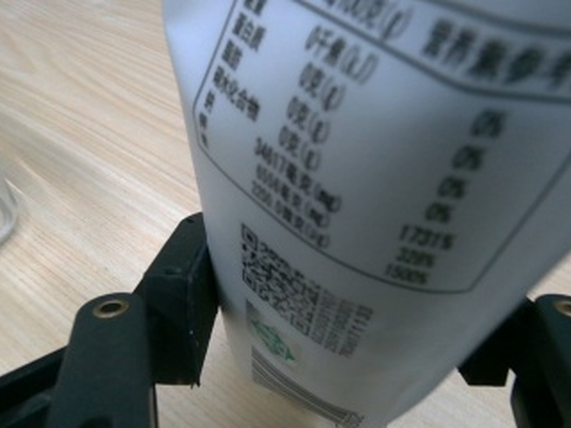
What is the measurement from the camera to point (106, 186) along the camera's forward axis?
194 mm

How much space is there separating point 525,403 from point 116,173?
19.4cm

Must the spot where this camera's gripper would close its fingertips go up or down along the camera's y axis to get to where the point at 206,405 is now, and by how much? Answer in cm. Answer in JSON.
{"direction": "down", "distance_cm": 5.9}

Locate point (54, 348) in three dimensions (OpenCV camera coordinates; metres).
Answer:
(-0.083, 0.048, 0.138)

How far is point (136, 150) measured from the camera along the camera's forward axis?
215 mm

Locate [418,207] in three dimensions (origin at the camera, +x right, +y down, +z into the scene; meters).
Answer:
(0.014, -0.001, 0.041)

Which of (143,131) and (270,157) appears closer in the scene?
(270,157)

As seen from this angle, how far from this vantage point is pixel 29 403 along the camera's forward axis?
60 millimetres

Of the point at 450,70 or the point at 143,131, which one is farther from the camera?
the point at 143,131

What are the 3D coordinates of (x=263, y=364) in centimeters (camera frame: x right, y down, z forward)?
(-0.5, 3.2, 8.2)

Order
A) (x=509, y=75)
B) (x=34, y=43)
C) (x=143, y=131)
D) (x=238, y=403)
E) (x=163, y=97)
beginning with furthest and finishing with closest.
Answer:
(x=34, y=43), (x=163, y=97), (x=143, y=131), (x=238, y=403), (x=509, y=75)

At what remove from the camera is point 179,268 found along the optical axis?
7.2cm

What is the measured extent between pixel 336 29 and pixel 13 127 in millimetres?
239

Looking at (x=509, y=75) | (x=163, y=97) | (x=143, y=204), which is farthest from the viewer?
(x=163, y=97)

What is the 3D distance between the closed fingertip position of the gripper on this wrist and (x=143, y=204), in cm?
10.9

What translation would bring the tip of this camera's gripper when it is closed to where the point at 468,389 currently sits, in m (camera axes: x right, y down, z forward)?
(0.063, 0.061, 0.036)

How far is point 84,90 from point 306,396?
0.245 metres

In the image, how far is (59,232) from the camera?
0.171 meters

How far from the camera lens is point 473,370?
78mm

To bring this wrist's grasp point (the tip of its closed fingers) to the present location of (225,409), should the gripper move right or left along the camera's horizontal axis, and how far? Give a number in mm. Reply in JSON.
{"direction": "left", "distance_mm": 28}

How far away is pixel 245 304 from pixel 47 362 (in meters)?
0.035

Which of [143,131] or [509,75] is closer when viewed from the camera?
[509,75]

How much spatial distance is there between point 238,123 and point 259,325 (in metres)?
0.040

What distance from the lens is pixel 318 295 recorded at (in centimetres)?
5.7

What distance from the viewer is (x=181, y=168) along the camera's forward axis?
210 mm

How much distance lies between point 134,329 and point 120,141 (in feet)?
0.596

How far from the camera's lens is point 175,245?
8.0 centimetres
